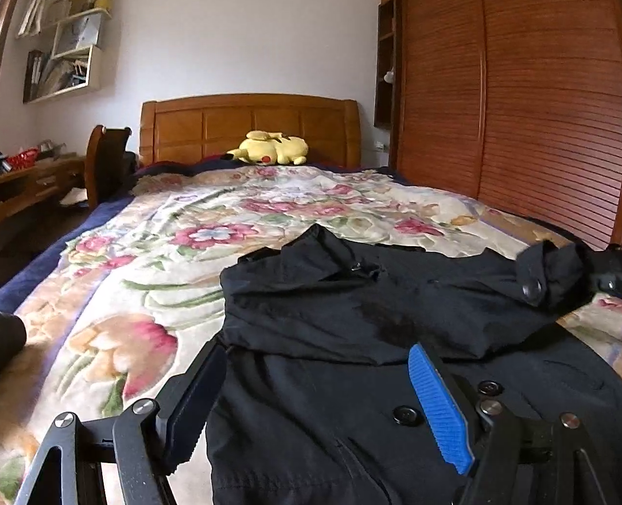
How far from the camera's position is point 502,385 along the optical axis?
22.0 centimetres

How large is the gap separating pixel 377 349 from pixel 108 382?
0.275 meters

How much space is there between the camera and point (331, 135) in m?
1.883

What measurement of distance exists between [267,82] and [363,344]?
1841mm

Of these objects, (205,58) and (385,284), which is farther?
(205,58)

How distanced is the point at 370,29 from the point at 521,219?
1.759 m

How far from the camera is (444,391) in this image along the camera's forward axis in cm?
8.2

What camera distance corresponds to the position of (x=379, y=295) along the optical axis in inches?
14.98

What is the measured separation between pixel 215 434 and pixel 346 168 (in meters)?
1.795

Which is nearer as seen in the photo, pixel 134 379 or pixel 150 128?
pixel 134 379

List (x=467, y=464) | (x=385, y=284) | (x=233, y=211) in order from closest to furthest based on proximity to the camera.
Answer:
(x=467, y=464) → (x=385, y=284) → (x=233, y=211)

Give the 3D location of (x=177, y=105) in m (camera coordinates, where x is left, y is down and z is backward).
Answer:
(0.807, -0.899, -1.534)

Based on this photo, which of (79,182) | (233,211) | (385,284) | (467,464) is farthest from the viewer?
(79,182)

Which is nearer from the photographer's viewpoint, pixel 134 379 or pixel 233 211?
pixel 134 379

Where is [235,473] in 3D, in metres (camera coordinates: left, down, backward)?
(0.052, 0.147, -0.157)

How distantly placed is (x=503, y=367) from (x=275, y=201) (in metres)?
0.914

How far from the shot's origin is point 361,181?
4.838 ft

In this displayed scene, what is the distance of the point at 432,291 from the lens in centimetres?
39.2

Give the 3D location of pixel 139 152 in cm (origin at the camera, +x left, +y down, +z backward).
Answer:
(103.2, -61.9, -153.3)

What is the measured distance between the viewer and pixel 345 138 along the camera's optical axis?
1.924 m

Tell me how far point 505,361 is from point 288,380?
0.227 meters

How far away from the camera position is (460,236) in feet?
2.335

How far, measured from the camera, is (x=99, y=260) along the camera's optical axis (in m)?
0.512
